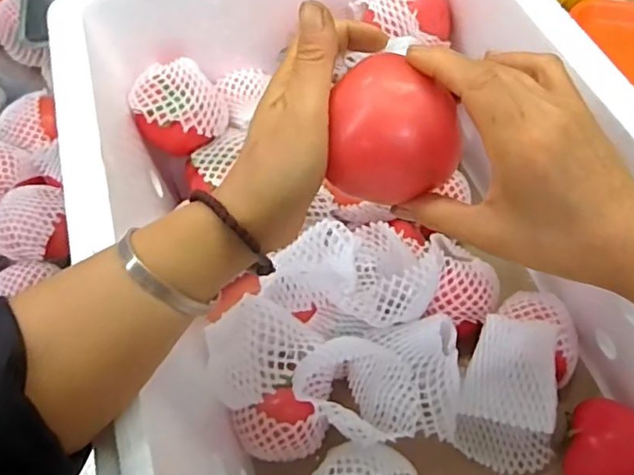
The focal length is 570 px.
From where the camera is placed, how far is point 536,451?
1.464ft

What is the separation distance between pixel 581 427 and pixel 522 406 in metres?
0.05

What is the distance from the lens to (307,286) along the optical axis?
0.45 m

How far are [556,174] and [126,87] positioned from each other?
1.267 feet

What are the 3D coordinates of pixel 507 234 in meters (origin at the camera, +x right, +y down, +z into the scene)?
(0.091, -0.001, 0.266)

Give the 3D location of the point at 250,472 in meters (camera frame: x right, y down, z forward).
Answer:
(-0.051, 0.187, 0.460)

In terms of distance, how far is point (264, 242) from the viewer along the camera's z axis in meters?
0.28

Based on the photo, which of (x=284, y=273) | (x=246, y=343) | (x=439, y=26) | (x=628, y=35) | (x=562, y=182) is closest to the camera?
(x=562, y=182)

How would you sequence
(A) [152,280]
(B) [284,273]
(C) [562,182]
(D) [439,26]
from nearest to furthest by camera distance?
(C) [562,182]
(A) [152,280]
(B) [284,273]
(D) [439,26]

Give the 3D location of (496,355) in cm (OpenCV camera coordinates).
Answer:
(13.7, 9.0, 42.8)

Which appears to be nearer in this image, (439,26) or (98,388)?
(98,388)

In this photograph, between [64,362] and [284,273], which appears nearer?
[64,362]

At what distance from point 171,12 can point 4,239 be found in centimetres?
29.2

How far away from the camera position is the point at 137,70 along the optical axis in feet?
1.67

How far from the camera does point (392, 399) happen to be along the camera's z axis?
1.393ft

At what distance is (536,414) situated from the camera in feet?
1.36

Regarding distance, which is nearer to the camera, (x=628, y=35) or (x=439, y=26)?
(x=439, y=26)

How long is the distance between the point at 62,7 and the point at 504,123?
38.3cm

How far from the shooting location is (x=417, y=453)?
1.520 ft

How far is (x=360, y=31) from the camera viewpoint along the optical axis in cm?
31.5

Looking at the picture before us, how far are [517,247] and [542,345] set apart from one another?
0.19 m

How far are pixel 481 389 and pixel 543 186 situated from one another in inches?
9.33

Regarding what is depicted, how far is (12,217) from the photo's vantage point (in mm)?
599
